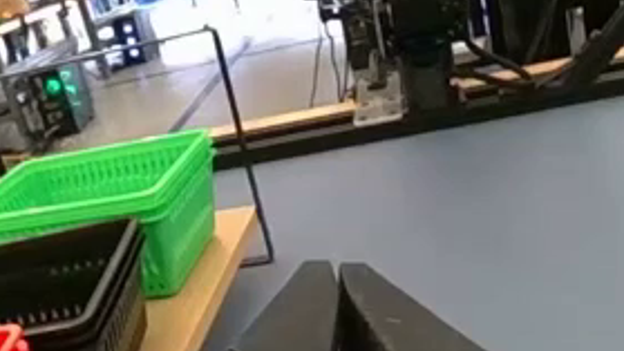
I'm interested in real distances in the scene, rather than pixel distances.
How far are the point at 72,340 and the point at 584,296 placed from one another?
286mm

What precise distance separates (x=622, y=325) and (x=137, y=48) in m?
4.742

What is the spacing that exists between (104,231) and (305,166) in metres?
0.369

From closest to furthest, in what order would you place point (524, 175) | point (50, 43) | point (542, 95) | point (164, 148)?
point (164, 148)
point (524, 175)
point (542, 95)
point (50, 43)

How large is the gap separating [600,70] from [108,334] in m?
0.577

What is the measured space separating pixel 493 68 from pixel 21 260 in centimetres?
57.2

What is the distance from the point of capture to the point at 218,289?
44.4 cm

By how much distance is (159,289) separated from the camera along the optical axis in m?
0.430

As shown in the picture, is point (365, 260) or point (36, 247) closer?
point (36, 247)

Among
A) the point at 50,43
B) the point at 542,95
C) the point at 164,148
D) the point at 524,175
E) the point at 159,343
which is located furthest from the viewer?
the point at 50,43

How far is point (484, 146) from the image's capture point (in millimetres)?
682

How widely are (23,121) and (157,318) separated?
4.323 m

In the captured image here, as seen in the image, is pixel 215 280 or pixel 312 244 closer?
pixel 215 280

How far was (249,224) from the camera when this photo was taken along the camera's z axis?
1.709 ft

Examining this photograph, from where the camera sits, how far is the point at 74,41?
15.683 ft

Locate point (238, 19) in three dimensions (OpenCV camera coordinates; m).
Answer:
(-0.516, -1.073, 4.957)

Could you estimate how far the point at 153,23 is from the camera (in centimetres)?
488.2

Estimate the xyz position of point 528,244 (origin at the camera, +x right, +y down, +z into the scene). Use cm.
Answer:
(14.4, 4.6, 49.4)

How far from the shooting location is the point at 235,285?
529mm

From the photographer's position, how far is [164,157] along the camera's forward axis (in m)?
0.499

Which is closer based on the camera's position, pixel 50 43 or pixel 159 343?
pixel 159 343

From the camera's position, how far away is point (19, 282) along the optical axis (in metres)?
0.394

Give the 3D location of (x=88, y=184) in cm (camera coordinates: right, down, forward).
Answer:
(-16.2, 0.7, 51.4)
